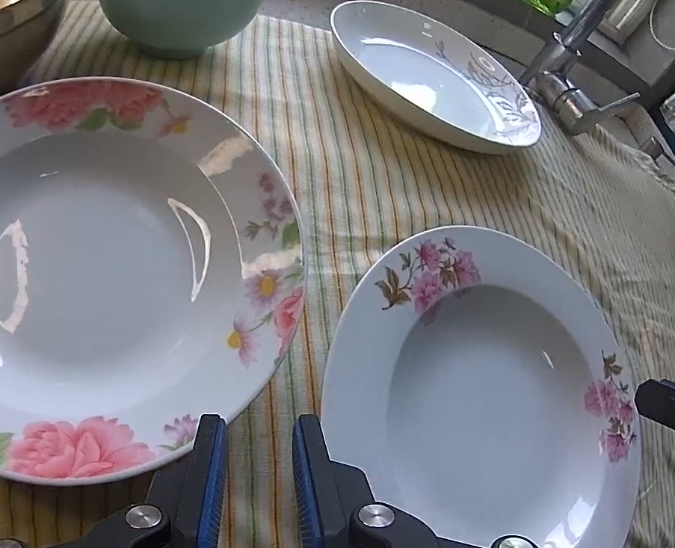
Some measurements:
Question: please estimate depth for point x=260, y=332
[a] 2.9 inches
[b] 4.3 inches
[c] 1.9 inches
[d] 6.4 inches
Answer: d

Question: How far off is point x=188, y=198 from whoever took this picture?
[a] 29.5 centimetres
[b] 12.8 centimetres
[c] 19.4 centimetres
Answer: c

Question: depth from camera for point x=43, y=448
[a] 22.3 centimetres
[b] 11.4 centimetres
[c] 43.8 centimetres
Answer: b

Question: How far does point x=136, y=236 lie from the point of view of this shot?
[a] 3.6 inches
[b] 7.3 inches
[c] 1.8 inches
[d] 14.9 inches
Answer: b

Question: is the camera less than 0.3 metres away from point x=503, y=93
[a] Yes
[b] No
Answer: b

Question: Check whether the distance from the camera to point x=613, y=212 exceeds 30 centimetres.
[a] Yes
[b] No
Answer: a

